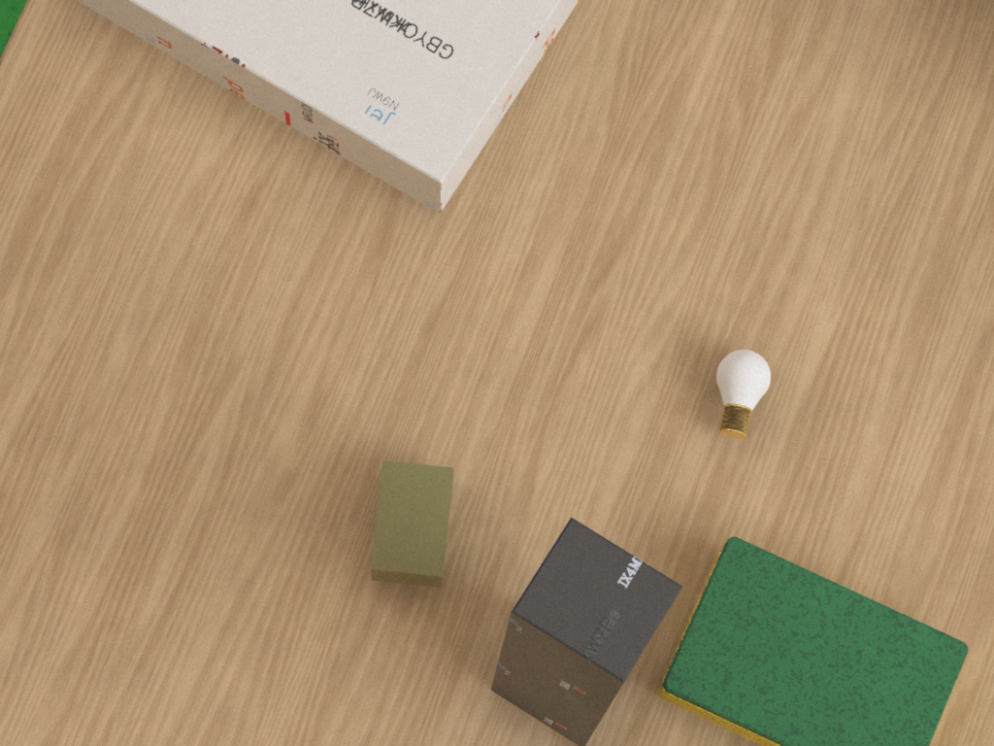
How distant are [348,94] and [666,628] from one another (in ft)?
0.854

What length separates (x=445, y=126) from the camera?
3.398ft

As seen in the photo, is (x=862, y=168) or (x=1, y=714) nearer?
(x=1, y=714)

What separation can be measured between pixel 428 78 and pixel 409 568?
208 millimetres

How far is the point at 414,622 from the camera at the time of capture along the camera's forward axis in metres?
1.020

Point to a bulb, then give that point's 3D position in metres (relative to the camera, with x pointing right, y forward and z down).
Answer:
(741, 389), at (0.102, 1.032, 0.007)

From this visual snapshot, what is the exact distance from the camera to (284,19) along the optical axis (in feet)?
3.431

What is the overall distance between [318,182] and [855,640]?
30.2 cm

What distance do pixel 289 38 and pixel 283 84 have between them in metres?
0.021

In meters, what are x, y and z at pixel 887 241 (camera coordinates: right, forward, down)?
(0.170, 1.073, -0.057)

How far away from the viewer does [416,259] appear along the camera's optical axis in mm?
1062

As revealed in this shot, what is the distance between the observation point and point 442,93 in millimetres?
1040

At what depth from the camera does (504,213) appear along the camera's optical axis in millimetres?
1069

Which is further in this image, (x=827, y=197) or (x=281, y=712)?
(x=827, y=197)

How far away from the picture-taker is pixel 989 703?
1021mm

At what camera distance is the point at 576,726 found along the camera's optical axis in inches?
38.10

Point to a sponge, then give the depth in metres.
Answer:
[808, 660], 0.995 metres

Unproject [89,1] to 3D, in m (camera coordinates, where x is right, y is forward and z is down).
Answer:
(-0.178, 1.078, -0.162)
